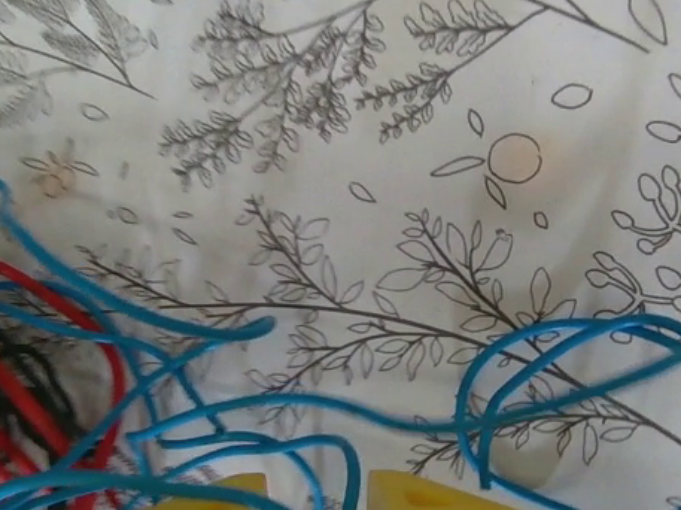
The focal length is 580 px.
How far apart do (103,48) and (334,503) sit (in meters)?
0.105

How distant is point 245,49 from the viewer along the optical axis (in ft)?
0.379

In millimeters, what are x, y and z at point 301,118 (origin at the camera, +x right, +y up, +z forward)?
(-8, 26, 113)

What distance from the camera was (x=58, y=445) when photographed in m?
0.106

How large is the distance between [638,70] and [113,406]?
0.382 ft

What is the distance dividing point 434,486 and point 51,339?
9.0cm

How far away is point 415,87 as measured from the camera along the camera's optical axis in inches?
4.27

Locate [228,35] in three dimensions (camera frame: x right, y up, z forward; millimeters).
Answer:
(-22, 44, 116)

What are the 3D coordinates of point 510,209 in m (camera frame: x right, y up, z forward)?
(0.030, 0.008, 0.105)

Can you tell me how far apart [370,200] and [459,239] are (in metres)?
0.018

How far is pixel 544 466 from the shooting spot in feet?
0.341

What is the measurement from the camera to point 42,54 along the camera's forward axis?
0.413 feet

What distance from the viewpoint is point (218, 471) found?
11.7cm

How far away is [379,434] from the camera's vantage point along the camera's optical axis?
0.362ft

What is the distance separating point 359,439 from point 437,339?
0.081 ft

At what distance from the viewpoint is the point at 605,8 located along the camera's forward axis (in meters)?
0.102

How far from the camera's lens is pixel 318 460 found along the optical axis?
11.2 centimetres

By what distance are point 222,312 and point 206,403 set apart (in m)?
0.019
